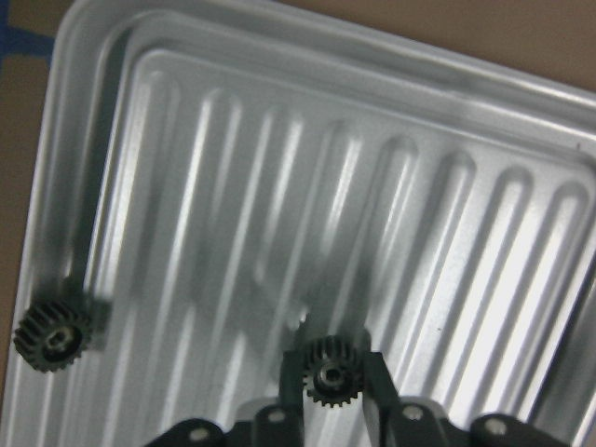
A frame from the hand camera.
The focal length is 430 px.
Q: Let me know whether pixel [341, 329] is farther from the camera than 28 cm. Return a boolean.
A: False
Q: what is distance of pixel [416, 62] to the camera
Report lengths in cm.
A: 13.8 cm
Q: Looking at this photo, what's the depth of pixel [320, 337]? Report lengths in cm.
A: 15.6 cm
Q: From the camera, how far is pixel [571, 75]? Report lengths in cm.
A: 14.1 cm
Q: Please tell me the depth of pixel [463, 113] as seen from the camera. Report lengths in cm.
A: 14.3 cm
Q: Looking at this photo, what's the depth of pixel [97, 115]? Report lengths in cm.
A: 14.0 cm
Q: what is distance of pixel [401, 343] to the camera
Report lengths in cm.
A: 15.9 cm
